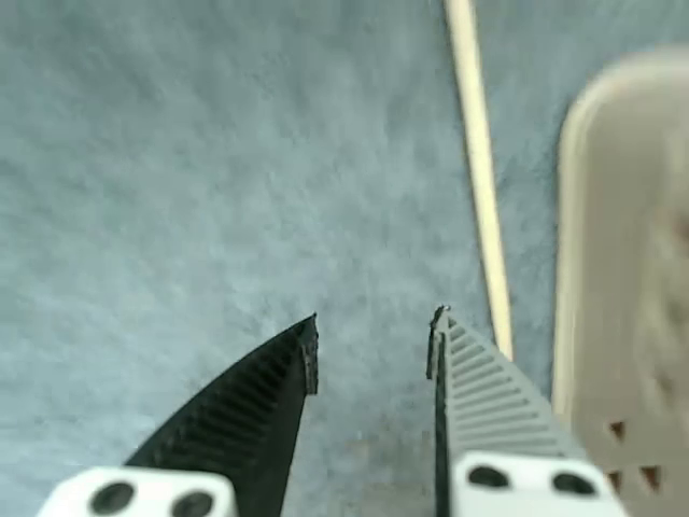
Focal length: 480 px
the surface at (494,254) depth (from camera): 14.9 cm
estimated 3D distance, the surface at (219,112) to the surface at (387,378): 9.9 cm
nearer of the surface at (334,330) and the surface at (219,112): the surface at (219,112)
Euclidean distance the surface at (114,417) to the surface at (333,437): 7.8 cm
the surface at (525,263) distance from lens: 15.1 cm
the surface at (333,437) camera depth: 17.2 cm
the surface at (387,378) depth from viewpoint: 16.4 cm
